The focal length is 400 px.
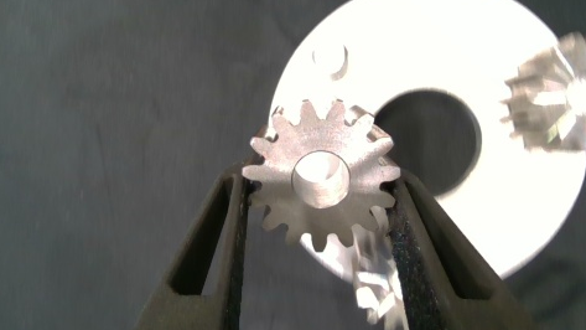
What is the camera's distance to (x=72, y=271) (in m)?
0.205

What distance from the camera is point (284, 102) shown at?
186 millimetres

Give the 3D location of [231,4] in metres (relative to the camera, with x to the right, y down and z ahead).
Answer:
(-0.029, -0.075, 0.191)

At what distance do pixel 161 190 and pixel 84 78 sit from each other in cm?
6.7

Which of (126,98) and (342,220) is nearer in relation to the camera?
(342,220)

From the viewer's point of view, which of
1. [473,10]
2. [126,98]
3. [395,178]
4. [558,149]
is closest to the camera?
[395,178]

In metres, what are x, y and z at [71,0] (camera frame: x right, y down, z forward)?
(-0.108, -0.080, 0.197)

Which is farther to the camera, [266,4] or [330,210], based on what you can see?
[266,4]

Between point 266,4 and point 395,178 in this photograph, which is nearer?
point 395,178

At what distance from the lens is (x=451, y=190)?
184 mm

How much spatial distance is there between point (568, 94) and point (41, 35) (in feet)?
0.768

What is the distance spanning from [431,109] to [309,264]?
0.092 m

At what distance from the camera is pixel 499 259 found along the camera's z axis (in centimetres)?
18.0

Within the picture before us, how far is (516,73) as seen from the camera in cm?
17.6

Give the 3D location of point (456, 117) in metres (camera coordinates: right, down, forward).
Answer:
(0.074, -0.021, 0.185)

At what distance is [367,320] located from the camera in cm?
19.4

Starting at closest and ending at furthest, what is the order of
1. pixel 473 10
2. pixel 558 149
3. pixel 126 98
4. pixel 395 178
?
pixel 395 178
pixel 558 149
pixel 473 10
pixel 126 98

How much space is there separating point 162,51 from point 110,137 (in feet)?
0.163

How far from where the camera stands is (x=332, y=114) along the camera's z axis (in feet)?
0.338

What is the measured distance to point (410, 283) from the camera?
0.315 feet

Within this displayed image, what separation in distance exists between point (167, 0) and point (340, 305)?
0.553ft

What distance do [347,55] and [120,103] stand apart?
11.1 centimetres

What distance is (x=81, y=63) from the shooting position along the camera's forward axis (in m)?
0.198
